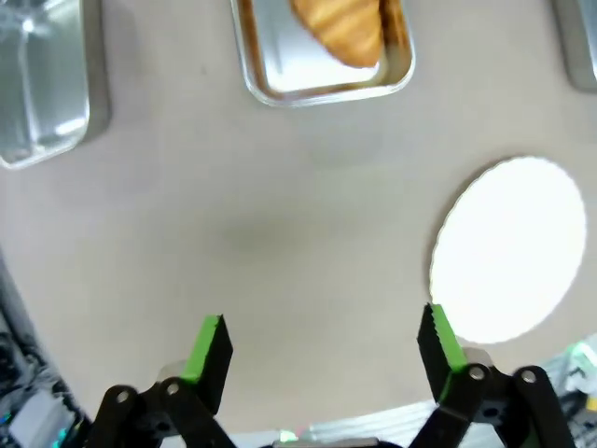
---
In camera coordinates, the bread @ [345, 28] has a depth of 9 inches.
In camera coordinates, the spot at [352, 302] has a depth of 13 inches.
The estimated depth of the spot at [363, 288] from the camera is 13 inches.
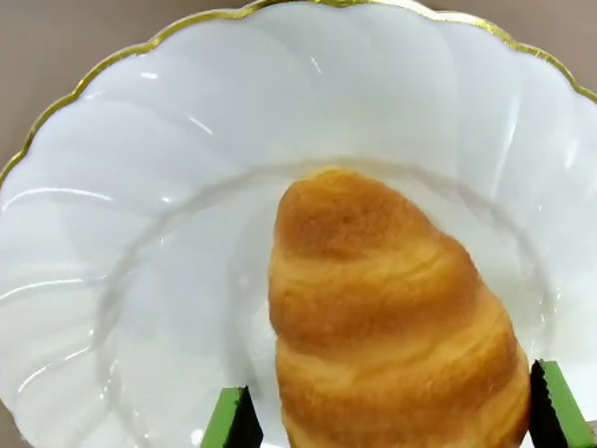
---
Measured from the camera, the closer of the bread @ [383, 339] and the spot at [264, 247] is the bread @ [383, 339].
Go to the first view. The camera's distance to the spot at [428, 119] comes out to 11 inches.
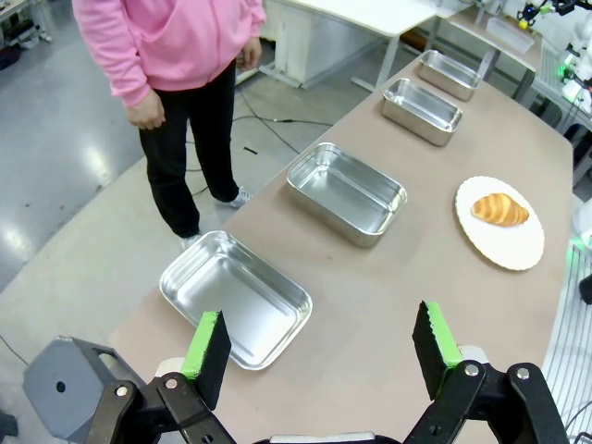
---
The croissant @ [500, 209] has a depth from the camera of 22 inches.
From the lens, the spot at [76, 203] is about 63 inches away.
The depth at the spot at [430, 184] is 25 inches.
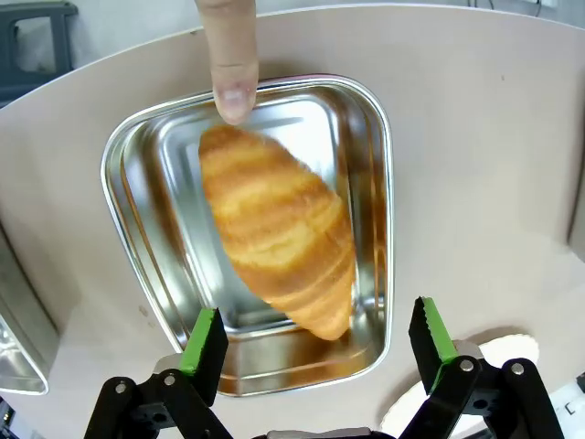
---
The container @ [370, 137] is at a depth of 6 inches.
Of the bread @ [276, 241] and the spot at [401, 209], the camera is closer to the bread @ [276, 241].
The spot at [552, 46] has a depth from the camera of 7 inches.
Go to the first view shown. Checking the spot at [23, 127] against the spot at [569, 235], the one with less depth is the spot at [23, 127].
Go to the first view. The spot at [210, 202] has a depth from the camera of 12 inches.
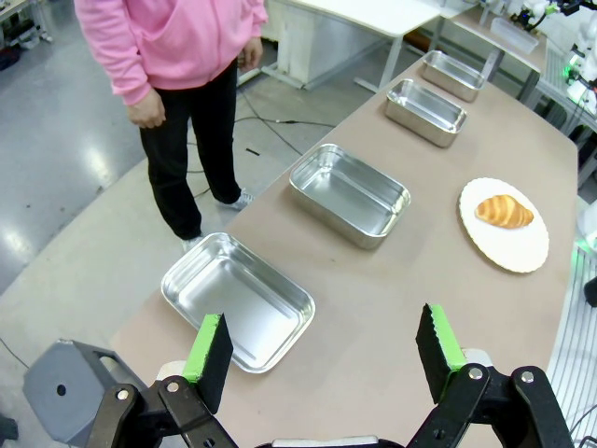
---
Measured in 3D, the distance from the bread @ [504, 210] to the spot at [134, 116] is 34 inches.
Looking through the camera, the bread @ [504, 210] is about 22 inches away.
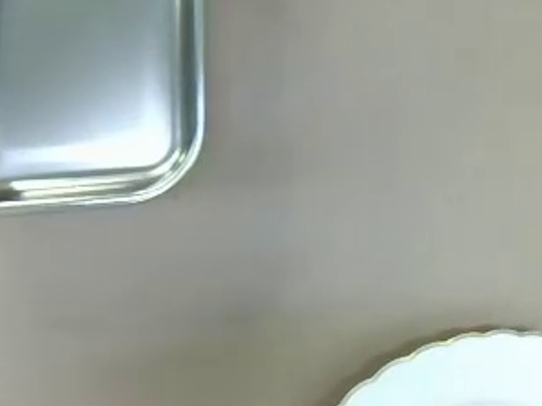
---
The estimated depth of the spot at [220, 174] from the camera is 12 inches.
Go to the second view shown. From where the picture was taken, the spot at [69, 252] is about 5 inches away.
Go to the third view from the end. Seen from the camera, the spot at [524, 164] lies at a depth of 8 inches.
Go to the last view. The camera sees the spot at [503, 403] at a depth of 12 inches.
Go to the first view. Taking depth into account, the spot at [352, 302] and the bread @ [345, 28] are 10 inches apart.
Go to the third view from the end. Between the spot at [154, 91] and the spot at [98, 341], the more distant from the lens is the spot at [98, 341].
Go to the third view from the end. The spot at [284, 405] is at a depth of 12 inches.
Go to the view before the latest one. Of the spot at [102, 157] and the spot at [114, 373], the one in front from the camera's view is the spot at [114, 373].
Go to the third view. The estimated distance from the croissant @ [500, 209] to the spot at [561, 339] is 16 inches.
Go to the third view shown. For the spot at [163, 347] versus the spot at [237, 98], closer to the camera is the spot at [163, 347].
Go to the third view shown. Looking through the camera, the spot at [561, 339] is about 24 inches away.
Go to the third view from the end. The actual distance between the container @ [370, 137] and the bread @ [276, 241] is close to 3 inches.
